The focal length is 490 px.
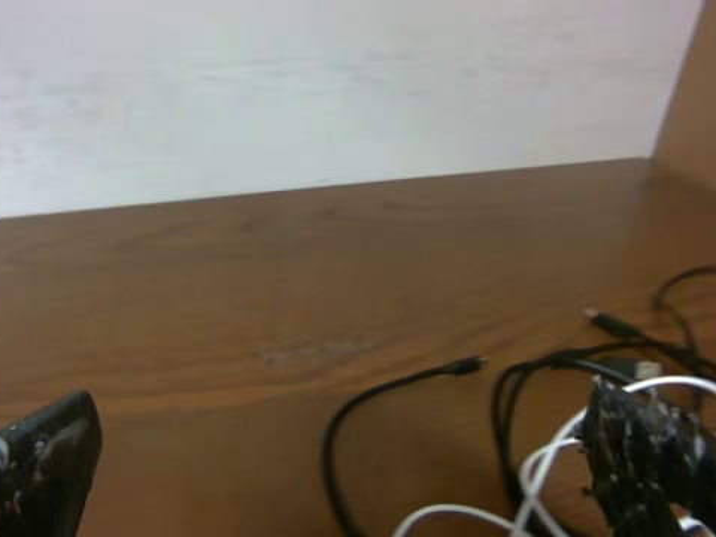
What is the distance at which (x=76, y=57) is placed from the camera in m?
0.481

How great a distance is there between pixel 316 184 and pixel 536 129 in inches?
11.71

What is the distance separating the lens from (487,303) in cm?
41.5

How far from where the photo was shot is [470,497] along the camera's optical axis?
10.42 inches

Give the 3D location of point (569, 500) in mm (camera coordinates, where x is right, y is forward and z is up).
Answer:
(112, 264, -124)

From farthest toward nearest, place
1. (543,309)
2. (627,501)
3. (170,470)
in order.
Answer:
(543,309), (170,470), (627,501)

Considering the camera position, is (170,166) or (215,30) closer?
(215,30)

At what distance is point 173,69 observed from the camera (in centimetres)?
50.8

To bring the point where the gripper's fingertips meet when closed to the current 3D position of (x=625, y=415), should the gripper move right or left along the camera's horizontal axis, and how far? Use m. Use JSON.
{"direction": "right", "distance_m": 0.051}

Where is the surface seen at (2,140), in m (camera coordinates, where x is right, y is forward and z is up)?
(-0.390, 0.504, 0.140)

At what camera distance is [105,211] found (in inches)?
22.62

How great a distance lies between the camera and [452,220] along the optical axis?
1.794ft

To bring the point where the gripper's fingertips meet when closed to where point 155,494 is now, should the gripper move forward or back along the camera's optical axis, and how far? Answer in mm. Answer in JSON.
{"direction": "forward", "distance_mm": 168}

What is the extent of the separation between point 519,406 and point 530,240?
0.233m

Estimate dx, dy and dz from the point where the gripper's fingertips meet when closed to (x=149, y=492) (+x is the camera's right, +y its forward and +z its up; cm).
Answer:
(-11.1, 16.9, -9.1)

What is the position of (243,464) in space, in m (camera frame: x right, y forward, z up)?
(-0.067, 0.281, -0.115)

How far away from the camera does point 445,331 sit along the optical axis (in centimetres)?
38.4

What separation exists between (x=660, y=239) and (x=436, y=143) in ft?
0.892

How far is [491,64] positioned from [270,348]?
441 millimetres

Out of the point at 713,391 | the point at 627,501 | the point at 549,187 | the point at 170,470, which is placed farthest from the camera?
the point at 549,187

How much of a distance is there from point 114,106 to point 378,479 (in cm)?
47.3

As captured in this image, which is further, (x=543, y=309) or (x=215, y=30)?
(x=215, y=30)

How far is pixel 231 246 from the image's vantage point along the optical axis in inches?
19.64

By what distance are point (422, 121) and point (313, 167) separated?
147 mm

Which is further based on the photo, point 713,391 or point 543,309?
point 543,309

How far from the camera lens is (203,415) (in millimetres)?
310

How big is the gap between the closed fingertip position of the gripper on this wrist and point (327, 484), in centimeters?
19.5
